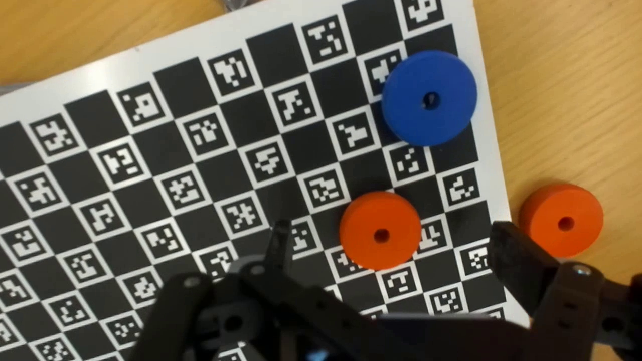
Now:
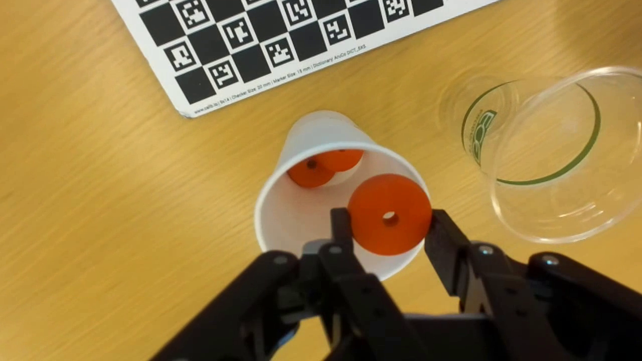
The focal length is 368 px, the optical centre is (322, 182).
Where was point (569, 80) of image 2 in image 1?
out of view
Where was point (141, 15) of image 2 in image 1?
out of view
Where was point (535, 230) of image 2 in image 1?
out of view
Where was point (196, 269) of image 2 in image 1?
out of view
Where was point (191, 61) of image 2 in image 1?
out of view
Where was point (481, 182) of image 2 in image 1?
out of view
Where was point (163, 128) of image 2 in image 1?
out of view
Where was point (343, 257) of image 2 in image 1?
on the gripper
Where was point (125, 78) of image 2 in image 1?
out of view
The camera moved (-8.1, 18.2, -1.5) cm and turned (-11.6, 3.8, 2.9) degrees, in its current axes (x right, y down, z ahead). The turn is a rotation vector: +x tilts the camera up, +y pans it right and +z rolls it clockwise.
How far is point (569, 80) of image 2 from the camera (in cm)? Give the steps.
Match in image 1: out of view, so can't triangulate
Estimated depth ≈ 16.3 cm
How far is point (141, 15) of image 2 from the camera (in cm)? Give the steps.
Match in image 1: out of view, so can't triangulate
Estimated depth ≈ 22.0 cm
